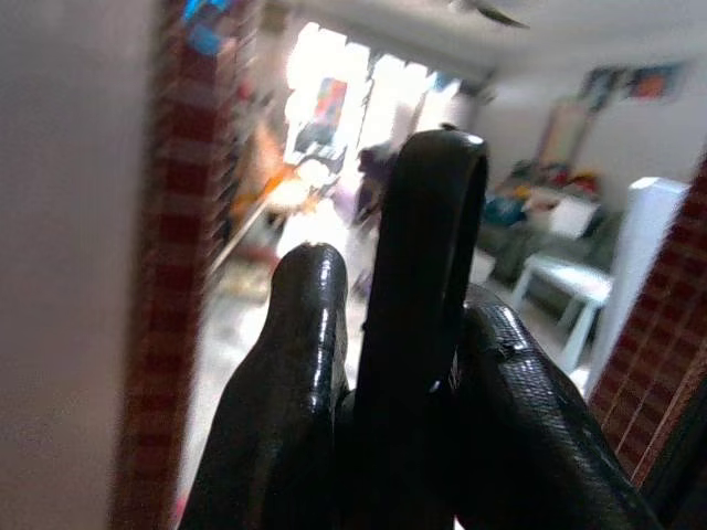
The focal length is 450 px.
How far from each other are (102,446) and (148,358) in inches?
5.11

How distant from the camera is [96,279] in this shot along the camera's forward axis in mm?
445

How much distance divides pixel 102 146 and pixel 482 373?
43.3cm

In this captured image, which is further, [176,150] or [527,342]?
[176,150]

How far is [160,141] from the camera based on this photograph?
16.10 inches

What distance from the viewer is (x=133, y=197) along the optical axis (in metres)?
0.423

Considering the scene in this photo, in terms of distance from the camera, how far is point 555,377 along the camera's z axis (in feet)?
0.208

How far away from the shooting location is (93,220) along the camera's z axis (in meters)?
0.423

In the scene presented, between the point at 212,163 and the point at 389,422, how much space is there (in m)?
0.406

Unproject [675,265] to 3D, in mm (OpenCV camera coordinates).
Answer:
(652, 3, 913)

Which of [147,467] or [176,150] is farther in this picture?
[147,467]

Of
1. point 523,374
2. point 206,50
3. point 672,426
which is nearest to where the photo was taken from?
point 523,374

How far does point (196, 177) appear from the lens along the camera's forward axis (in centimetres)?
42.9

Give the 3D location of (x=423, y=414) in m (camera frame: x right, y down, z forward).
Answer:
(0.010, 0.022, 0.065)

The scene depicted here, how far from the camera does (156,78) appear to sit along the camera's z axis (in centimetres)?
38.9

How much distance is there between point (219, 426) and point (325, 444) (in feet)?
0.052

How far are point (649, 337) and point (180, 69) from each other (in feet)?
3.308

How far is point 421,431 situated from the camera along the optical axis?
0.065 meters

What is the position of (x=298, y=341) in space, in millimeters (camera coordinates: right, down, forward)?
(-8, 11, 67)

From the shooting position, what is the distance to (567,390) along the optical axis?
0.063m

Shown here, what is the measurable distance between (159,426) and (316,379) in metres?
0.533

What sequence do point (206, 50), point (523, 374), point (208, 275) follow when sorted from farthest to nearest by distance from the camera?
point (208, 275) > point (206, 50) > point (523, 374)

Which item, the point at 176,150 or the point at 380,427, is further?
the point at 176,150
